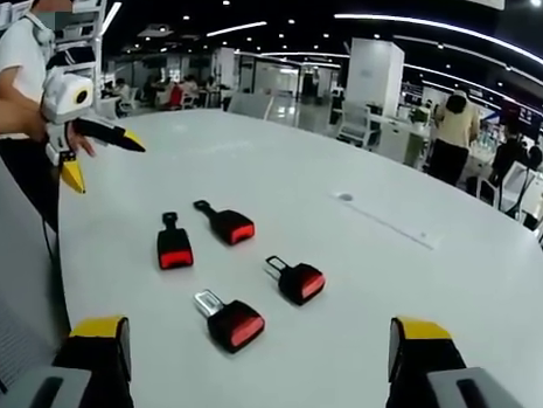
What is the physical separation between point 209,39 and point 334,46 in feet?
10.88

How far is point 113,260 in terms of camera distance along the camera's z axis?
319 mm

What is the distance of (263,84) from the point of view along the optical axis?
5990mm

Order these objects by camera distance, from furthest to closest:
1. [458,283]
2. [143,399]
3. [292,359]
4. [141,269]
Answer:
[458,283] → [141,269] → [292,359] → [143,399]

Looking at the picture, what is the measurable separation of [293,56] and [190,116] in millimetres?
5630

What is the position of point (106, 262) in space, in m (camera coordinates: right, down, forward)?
(-0.250, 0.088, 0.309)

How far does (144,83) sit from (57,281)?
258.35 inches

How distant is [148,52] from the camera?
510.4cm

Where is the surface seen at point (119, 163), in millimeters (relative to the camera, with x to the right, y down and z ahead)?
(-498, -142, 702)

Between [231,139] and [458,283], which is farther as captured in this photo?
[231,139]

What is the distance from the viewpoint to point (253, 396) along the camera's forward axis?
182 millimetres

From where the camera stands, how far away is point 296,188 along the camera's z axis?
24.94 inches

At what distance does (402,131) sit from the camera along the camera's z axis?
11.847 feet

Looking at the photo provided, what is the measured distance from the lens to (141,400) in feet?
0.50

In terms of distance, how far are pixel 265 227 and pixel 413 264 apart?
0.29 metres

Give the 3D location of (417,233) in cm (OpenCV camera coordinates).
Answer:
(34.7, 6.4, 51.1)

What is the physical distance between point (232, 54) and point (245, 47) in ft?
1.39

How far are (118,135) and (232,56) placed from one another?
6742 mm

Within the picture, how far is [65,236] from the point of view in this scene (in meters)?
0.34

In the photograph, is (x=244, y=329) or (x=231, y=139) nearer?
(x=244, y=329)

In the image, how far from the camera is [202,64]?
582.3cm

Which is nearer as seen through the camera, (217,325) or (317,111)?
(217,325)

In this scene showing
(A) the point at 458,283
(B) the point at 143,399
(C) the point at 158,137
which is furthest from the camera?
(C) the point at 158,137
